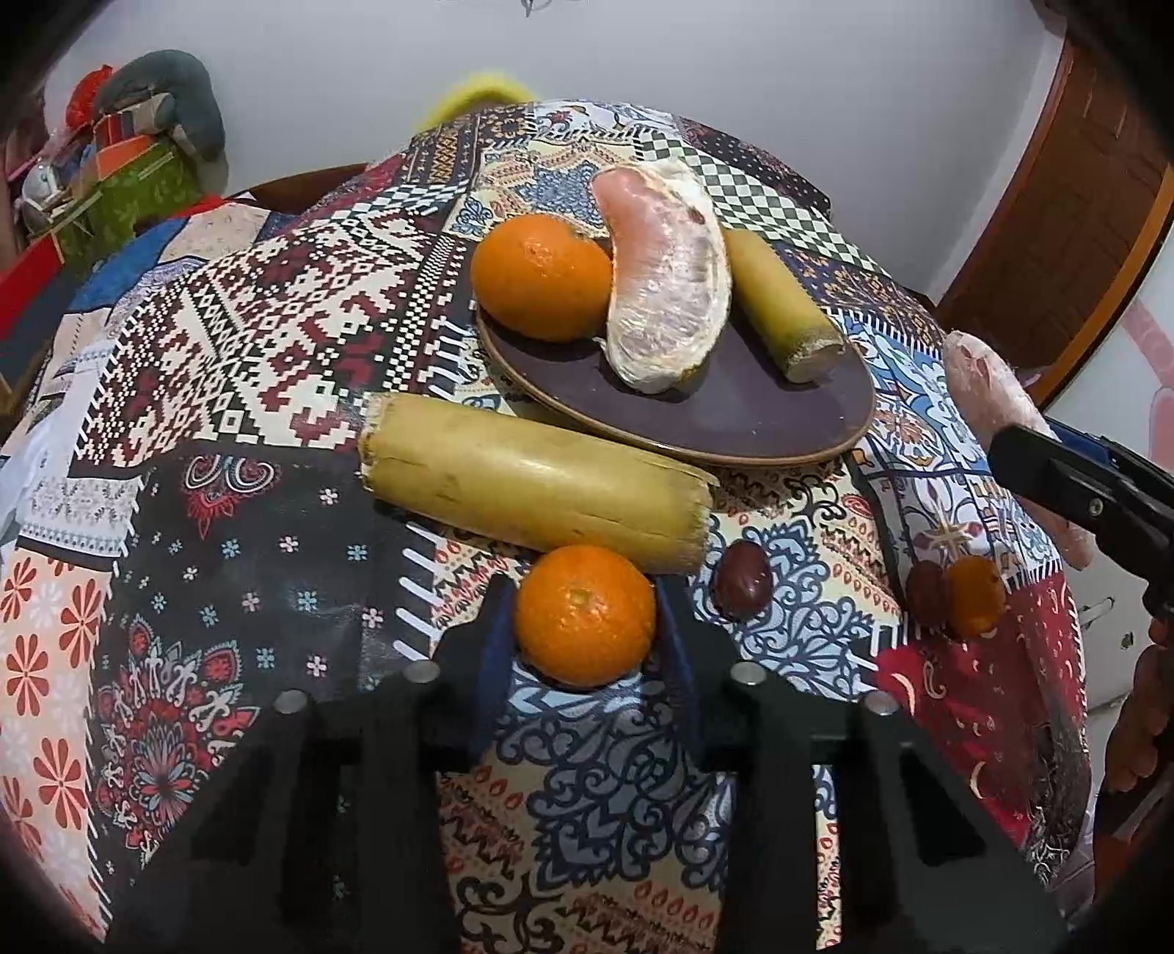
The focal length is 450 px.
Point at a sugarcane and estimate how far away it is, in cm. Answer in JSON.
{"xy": [535, 489], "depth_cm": 12.0}
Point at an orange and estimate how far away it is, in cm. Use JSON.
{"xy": [585, 614], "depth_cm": 10.0}
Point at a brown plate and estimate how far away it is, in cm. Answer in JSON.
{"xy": [771, 422], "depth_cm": 17.6}
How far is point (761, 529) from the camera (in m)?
0.158
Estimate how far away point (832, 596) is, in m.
0.138
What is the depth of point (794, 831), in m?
0.041
